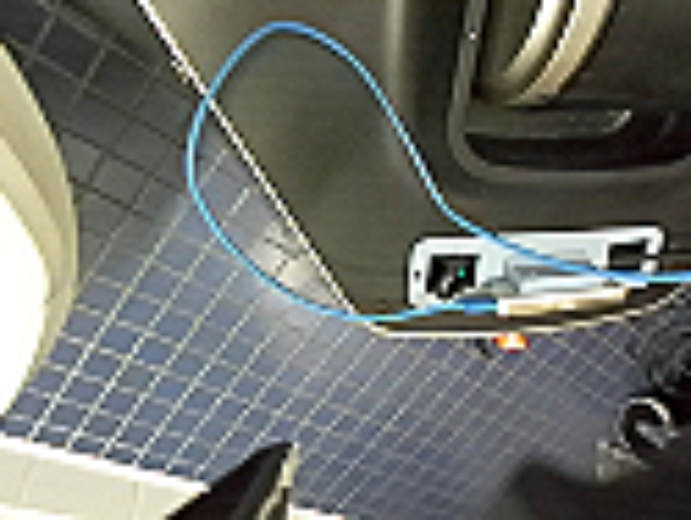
In terms of distance to the camera, between the point at (328, 345) and the point at (433, 406) the larger belongs to the point at (433, 406).
In the comparison between the point at (301, 58) and the point at (538, 163), the closer to the camera is the point at (301, 58).
Looking through the camera, the point at (594, 401) is about 105.2 cm away.
